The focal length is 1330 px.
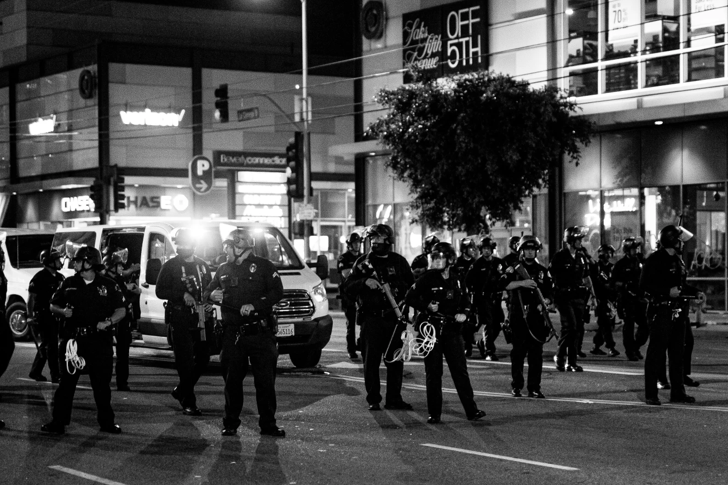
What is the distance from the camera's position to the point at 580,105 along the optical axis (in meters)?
35.8

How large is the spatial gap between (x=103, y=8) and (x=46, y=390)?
2449 inches

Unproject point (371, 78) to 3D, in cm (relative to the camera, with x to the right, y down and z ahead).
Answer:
(25, -529, 4333)

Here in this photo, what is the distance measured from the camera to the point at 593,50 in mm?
36032

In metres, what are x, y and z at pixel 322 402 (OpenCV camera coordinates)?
(-0.47, 1.80, 14.92)

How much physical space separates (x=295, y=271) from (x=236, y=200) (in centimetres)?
4788

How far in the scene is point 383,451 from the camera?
36.4 ft

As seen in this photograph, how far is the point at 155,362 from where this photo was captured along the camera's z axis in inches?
834

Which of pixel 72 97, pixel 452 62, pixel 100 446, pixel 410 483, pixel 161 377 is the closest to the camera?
pixel 410 483

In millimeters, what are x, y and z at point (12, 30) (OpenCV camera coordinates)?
(-19503, -11748, 76084)

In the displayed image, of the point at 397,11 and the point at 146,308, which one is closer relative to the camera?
the point at 146,308

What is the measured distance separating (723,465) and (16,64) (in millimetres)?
70012

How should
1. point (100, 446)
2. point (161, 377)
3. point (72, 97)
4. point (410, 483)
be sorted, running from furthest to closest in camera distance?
1. point (72, 97)
2. point (161, 377)
3. point (100, 446)
4. point (410, 483)

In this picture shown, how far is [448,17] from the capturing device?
39.9 m

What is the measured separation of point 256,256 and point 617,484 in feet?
14.8

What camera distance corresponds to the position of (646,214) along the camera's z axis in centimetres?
3434

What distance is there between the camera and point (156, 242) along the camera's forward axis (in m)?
20.9

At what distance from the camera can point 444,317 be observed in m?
13.3

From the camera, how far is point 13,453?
11495 mm

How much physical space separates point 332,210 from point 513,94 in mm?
42994

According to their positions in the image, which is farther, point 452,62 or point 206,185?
point 206,185

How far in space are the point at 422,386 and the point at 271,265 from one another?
4.76m
